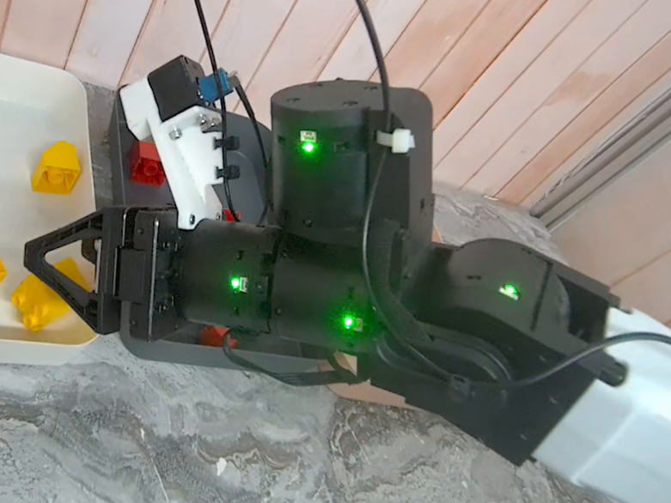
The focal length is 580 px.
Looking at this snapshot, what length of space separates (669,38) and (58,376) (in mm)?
834

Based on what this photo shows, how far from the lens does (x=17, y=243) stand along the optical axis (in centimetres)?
40.1

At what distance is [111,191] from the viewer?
1.620ft

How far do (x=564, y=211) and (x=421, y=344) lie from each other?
818 millimetres

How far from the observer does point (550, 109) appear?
2.922ft

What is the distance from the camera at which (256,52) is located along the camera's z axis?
0.654 m

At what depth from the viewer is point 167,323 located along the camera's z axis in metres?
0.313

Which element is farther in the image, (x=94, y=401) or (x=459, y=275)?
(x=94, y=401)

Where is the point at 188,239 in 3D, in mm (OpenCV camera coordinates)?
(-82, -6, 314)

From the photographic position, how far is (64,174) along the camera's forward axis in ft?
1.455

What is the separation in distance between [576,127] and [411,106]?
736 mm

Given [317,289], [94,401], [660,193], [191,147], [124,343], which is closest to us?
[317,289]

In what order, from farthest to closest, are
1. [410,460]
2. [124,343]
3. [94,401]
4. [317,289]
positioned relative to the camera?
[410,460]
[124,343]
[94,401]
[317,289]

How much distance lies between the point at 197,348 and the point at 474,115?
0.564 m

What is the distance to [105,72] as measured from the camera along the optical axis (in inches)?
23.59

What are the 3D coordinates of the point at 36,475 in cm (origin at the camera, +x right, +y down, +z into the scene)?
(-18.3, 13.1, 33.0)

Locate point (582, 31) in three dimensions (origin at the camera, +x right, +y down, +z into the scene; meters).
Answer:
(0.281, -0.252, 0.801)

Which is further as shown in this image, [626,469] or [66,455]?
[66,455]

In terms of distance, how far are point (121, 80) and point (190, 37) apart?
9.1cm

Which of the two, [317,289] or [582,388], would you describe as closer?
[582,388]

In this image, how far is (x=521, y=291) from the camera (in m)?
0.284

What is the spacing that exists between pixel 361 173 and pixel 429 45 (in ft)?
1.709

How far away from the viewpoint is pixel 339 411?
51.9 cm
